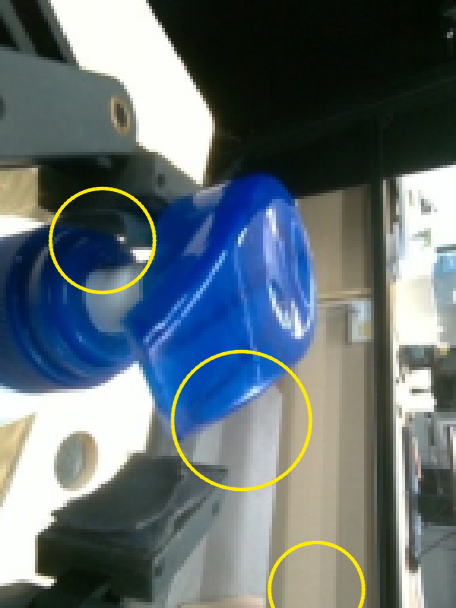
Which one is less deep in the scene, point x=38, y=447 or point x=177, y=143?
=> point x=38, y=447
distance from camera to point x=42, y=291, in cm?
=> 7.1
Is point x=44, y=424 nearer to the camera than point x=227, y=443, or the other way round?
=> point x=44, y=424
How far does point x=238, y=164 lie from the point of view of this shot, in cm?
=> 149.6
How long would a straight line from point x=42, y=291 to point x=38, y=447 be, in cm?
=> 30.3
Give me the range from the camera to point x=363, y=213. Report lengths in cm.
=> 170.8
